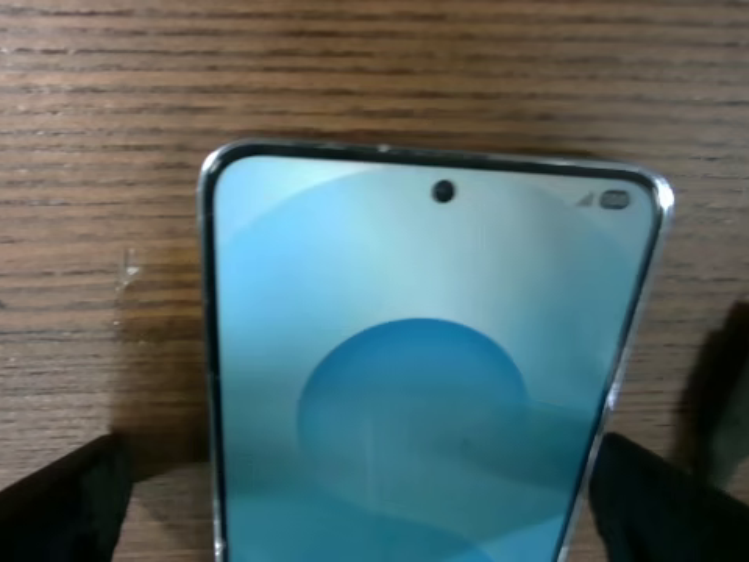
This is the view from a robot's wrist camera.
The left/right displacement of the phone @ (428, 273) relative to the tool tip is 1 cm to the right.
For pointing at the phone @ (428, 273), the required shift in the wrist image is up.
